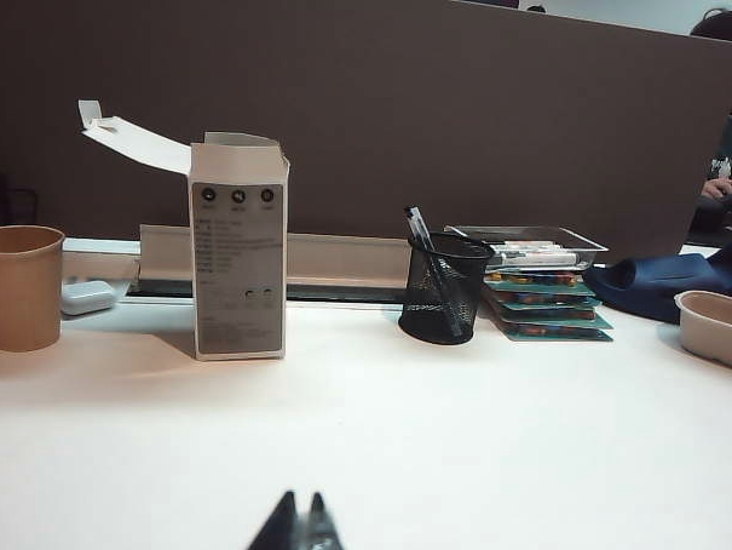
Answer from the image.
The axial distance from the jaws to the box near [238, 248] is 35.5 cm.
The side of the gripper that the box near [238, 248] is on is the left.
